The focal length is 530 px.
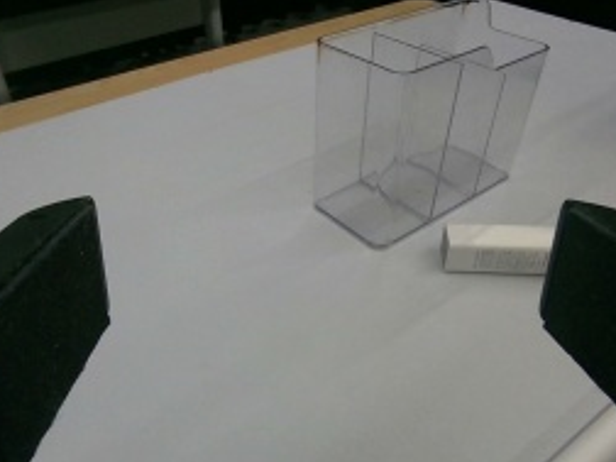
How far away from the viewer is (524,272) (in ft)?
0.923

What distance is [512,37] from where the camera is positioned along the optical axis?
0.324m

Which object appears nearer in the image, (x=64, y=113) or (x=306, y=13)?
(x=64, y=113)

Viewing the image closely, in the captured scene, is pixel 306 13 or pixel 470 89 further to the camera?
pixel 306 13

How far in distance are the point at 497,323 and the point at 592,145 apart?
0.211 m

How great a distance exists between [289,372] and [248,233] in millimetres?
104

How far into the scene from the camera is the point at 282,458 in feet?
0.663

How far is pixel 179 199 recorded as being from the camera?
342 mm

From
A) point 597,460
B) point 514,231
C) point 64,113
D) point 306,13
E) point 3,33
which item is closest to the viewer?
point 597,460

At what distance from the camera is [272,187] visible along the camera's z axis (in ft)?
1.158

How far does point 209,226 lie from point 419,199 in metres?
0.124

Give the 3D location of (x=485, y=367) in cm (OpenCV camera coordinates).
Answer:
(7.9, 6.1, 23.8)

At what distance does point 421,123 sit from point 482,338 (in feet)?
0.353

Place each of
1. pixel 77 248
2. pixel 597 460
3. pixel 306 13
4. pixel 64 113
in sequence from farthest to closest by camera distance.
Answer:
pixel 306 13
pixel 64 113
pixel 597 460
pixel 77 248

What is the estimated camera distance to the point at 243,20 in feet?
8.583

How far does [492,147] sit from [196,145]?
0.208 metres

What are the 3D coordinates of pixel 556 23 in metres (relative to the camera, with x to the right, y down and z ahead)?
(0.283, -0.237, 0.625)

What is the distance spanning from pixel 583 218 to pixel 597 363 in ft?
0.079

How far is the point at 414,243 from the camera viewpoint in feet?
1.011

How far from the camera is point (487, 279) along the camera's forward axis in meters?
0.284

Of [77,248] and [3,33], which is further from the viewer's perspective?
[3,33]

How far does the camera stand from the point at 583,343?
0.302 ft

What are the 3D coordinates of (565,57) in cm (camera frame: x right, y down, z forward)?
(25.5, -17.1, 54.0)
